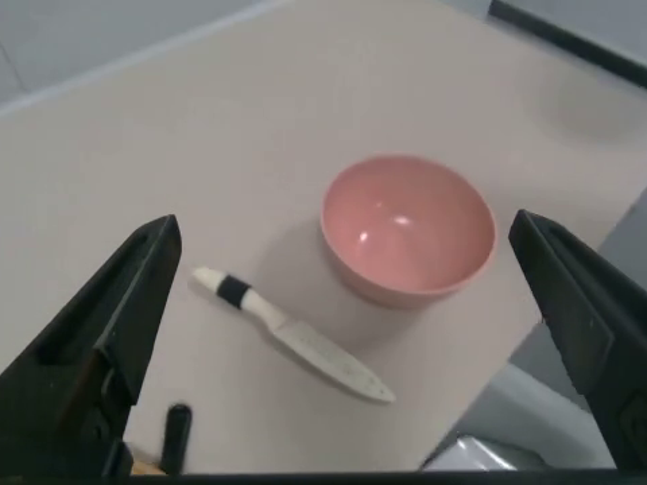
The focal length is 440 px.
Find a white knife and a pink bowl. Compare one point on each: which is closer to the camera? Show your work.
White knife: at (295, 341), depth: about 37.1 cm
Pink bowl: at (409, 225), depth: about 44.4 cm
Depths: 37.1 < 44.4
Closer to the camera: white knife
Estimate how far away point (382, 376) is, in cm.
36.4
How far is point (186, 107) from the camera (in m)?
0.575
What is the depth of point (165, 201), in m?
0.473
